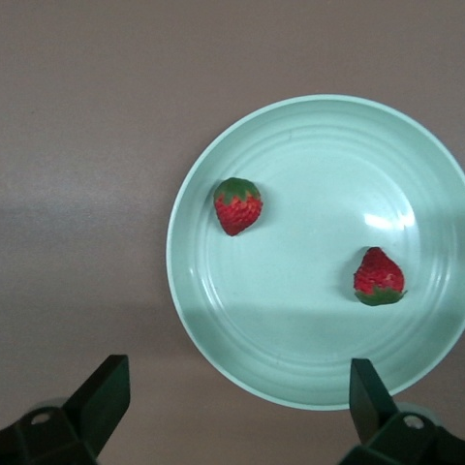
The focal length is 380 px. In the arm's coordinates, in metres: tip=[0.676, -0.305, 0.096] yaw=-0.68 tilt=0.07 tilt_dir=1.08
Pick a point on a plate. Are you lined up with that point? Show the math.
Plate: at (350, 174)
Where the gripper would land: (250, 325)
Gap right in the picture ≈ 0.069 m
Gap up in the picture ≈ 0.101 m
Picture right, in the arm's axes = (cos(yaw), sin(yaw)) = (cos(-0.68), sin(-0.68)) = (0.778, -0.629)
Picture up, in the arm's axes = (-sin(yaw), cos(yaw)) = (0.629, 0.778)
Move = gap right * picture right + gap up * picture up = 0.069 * (0.778, -0.629) + 0.101 * (0.629, 0.778) = (0.117, 0.035) m
Target = tip + move = (0.676, -0.305) + (0.117, 0.035) = (0.793, -0.270) m
Length of the move = sqrt(0.117^2 + 0.035^2) = 0.122 m
Lined up (within 0.02 m)? 0.122 >= 0.02, so no
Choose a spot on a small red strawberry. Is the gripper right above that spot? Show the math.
Small red strawberry: at (237, 202)
Where the gripper would land: (250, 325)
Gap right in the picture ≈ -0.004 m
Gap up in the picture ≈ 0.082 m
Picture right, in the arm's axes = (cos(yaw), sin(yaw)) = (cos(-0.68), sin(-0.68)) = (0.778, -0.629)
Picture up, in the arm's axes = (-sin(yaw), cos(yaw)) = (0.629, 0.778)
Move = gap right * picture right + gap up * picture up = -0.004 * (0.778, -0.629) + 0.082 * (0.629, 0.778) = (0.048, 0.066) m
Target = tip + move = (0.676, -0.305) + (0.048, 0.066) = (0.724, -0.239) m
Length of the move = sqrt(0.048^2 + 0.066^2) = 0.082 m
Lined up (within 0.02 m)? 0.082 >= 0.02, so no
